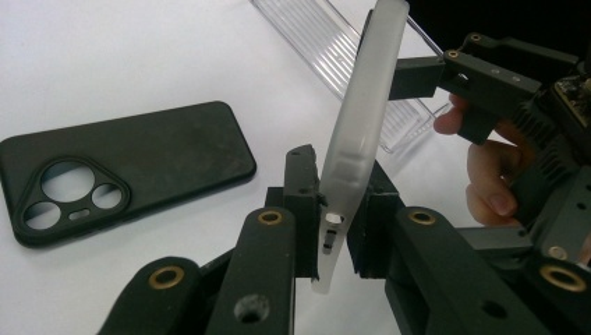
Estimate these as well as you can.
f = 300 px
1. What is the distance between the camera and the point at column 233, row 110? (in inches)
Roughly 11.1 in
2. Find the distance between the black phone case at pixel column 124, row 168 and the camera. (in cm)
Roughly 21.6 cm
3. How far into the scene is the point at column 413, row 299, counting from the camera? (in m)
Roughly 0.067 m
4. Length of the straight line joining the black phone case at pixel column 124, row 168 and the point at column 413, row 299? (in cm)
Roughly 21.2 cm
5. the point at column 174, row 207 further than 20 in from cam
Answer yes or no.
No
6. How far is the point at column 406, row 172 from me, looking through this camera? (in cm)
Roughly 33.9 cm
